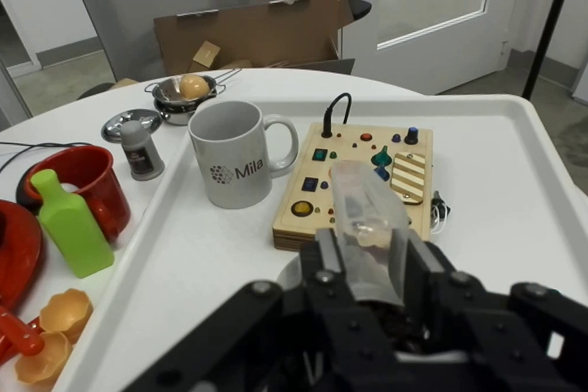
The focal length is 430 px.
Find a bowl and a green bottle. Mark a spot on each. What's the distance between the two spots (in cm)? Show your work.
Bowl: pixel (65, 313), depth ≈ 38.7 cm
Green bottle: pixel (65, 217), depth ≈ 40.3 cm
Difference in the image plane ≈ 8.7 cm
Depth difference = 40.3 - 38.7 = 1.6 cm
Straight-line distance = √(difference in the image plane² + depth difference²) = √(8.7² + 1.6²) = 8.8 cm
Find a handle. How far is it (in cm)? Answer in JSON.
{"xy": [278, 165], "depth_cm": 53.0}
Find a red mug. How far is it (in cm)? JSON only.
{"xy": [81, 164], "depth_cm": 49.1}
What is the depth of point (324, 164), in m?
0.504
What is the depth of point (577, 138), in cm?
210.7
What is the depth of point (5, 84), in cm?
126.6
